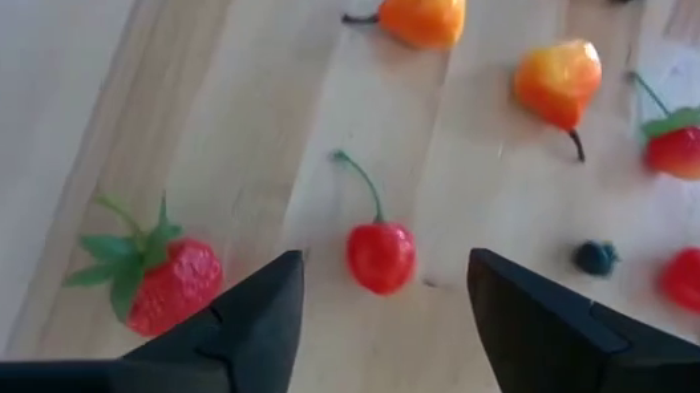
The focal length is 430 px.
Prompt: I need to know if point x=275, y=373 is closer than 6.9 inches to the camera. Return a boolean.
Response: True

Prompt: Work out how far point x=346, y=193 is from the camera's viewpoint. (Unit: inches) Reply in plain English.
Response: About 6.4 inches from the camera.

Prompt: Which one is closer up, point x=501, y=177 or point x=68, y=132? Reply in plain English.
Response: Point x=68, y=132 is nearer the lens.

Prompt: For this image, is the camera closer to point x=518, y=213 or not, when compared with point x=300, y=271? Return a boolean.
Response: False

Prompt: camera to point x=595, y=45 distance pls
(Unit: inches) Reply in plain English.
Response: 7.6 inches.

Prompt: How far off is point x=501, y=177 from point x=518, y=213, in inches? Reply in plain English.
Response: Roughly 0.6 inches in a straight line.

